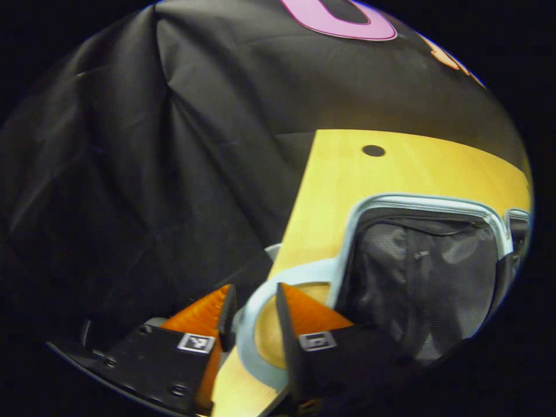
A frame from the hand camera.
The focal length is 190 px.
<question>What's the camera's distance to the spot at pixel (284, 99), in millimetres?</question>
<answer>317 millimetres</answer>
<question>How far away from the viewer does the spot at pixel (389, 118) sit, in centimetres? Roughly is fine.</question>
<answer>28 centimetres</answer>
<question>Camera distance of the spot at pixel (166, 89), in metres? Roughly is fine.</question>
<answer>0.32 metres</answer>
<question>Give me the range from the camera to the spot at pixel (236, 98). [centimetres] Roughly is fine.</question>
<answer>33 centimetres</answer>
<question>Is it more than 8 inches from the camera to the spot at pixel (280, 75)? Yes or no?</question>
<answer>yes</answer>
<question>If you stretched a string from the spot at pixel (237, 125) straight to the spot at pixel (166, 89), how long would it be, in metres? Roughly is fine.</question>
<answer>0.24 metres</answer>
